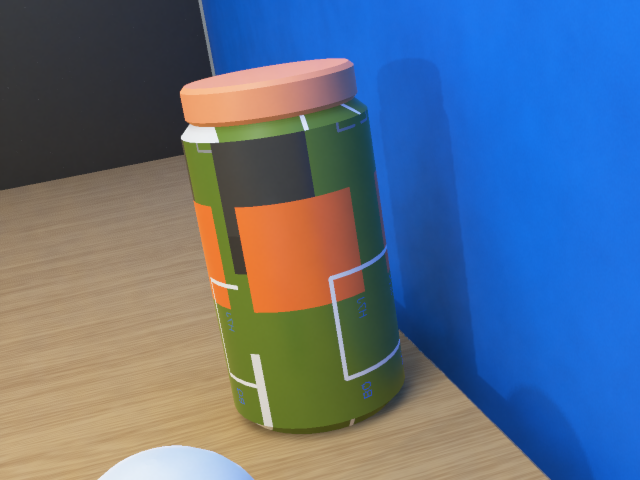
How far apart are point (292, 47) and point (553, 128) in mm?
382

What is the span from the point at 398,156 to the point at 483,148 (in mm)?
110

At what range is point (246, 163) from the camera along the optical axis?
326mm

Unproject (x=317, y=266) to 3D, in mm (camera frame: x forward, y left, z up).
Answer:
(337, 1, -10)

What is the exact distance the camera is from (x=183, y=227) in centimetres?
73.9

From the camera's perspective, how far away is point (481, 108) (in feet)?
1.109

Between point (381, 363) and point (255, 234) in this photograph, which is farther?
point (381, 363)

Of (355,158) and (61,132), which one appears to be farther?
(61,132)

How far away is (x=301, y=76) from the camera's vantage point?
1.062 feet

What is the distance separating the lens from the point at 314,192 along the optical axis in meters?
0.330

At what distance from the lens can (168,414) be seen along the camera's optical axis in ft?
1.318

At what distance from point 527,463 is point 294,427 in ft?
0.312

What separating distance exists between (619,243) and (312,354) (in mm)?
134

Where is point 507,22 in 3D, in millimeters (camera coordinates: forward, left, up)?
(301, -65, 75)

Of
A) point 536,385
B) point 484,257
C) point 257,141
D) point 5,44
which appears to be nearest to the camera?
point 257,141

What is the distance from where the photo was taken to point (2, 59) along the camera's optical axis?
1.025 m

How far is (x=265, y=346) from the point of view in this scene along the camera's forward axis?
0.349 m
